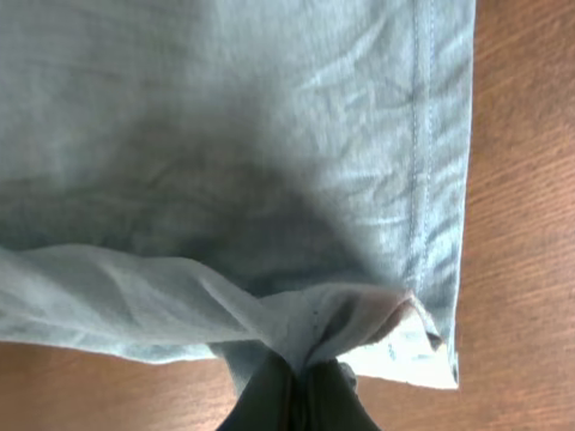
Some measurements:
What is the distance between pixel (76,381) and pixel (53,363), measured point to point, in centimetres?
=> 2.2 cm
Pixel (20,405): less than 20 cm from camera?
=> no
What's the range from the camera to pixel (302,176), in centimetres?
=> 18.0 cm
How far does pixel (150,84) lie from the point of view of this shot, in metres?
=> 0.193 m
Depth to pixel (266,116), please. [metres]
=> 0.179 m
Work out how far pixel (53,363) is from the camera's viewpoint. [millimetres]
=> 284 mm
